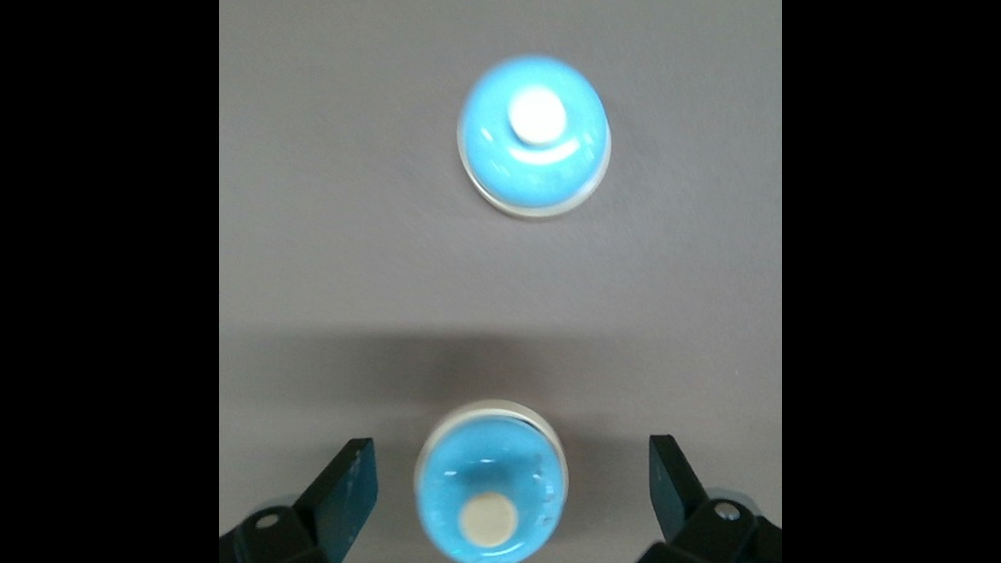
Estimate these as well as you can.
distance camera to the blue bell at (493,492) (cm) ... 17.0
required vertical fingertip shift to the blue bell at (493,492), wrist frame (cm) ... down by 2.0
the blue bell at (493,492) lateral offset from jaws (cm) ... left by 0.7
